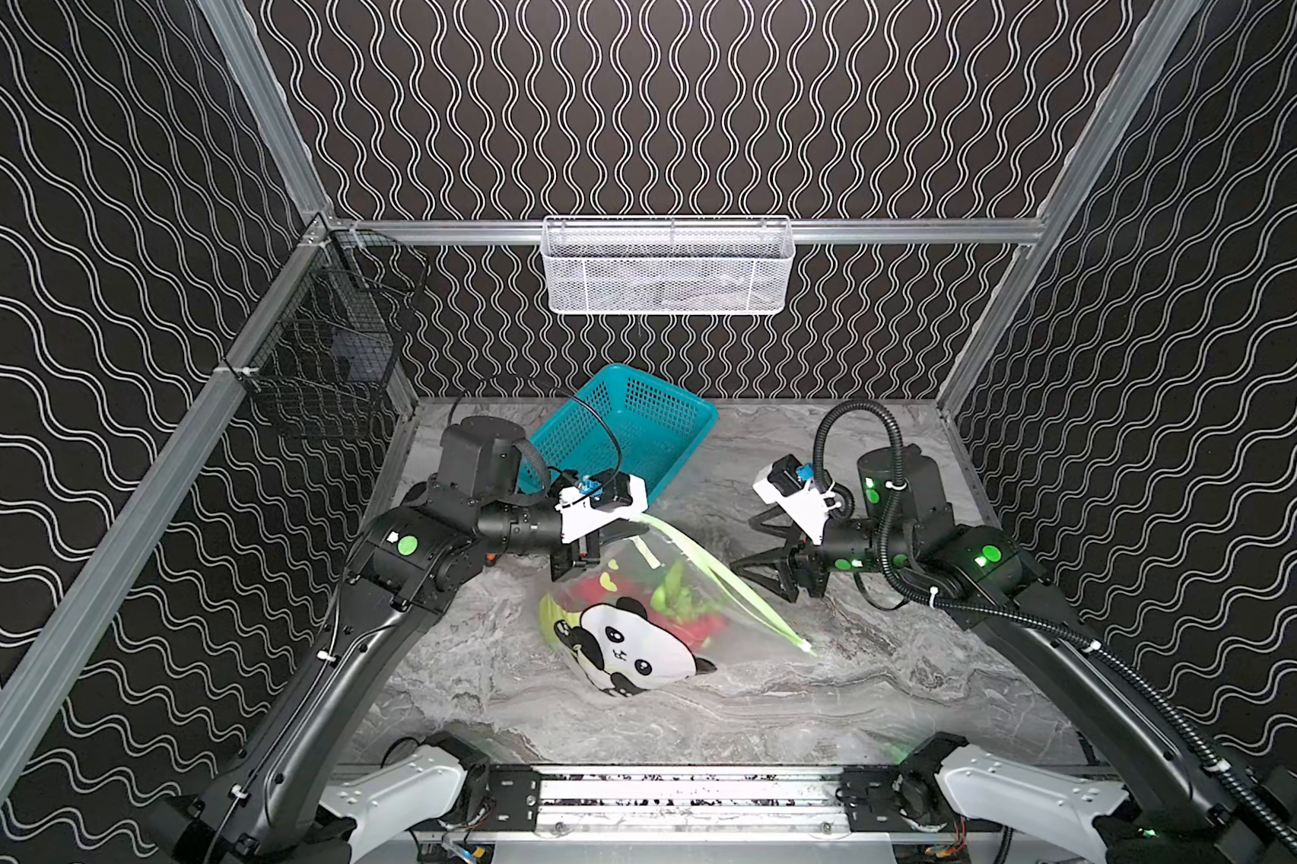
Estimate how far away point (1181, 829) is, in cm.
40.1
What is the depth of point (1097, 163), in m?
0.849
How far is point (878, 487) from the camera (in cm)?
52.8
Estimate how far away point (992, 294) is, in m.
1.065
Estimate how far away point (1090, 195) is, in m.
0.879
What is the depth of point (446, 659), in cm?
88.6
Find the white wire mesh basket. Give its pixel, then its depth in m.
(669, 265), 1.043 m
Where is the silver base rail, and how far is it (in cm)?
(524, 804), 75.5 cm
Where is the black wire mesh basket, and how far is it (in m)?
(319, 363), 0.955 m
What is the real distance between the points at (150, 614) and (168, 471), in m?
0.167
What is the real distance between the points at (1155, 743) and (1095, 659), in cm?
6.2
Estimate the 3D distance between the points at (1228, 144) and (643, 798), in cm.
107.2
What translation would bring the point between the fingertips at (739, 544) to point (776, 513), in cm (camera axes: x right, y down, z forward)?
4.2, -3.9, -0.6
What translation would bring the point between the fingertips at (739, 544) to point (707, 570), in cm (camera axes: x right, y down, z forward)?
-4.3, 2.1, -5.2
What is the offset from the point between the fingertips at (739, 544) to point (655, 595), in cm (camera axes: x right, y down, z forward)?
-10.1, 5.7, -1.6
